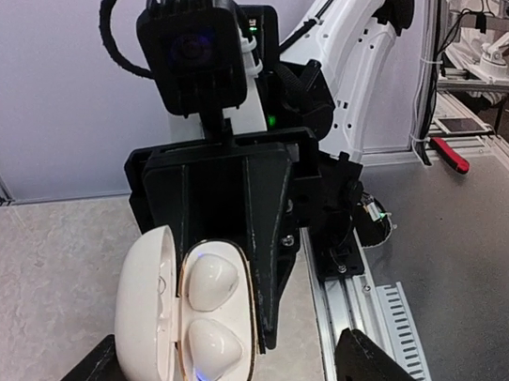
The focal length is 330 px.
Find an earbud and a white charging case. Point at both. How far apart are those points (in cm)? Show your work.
Earbud: pixel (214, 277), depth ~ 9.3 cm
White charging case: pixel (156, 316), depth ~ 7.4 cm
Gap across the image ~ 1.4 cm
Depth gap = 9.3 - 7.4 = 1.9 cm
Total distance = sqrt(gap across the image**2 + depth gap**2) = sqrt(1.4**2 + 1.9**2) = 2.4 cm
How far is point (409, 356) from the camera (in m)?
0.328
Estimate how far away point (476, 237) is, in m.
0.443
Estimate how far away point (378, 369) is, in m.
0.067
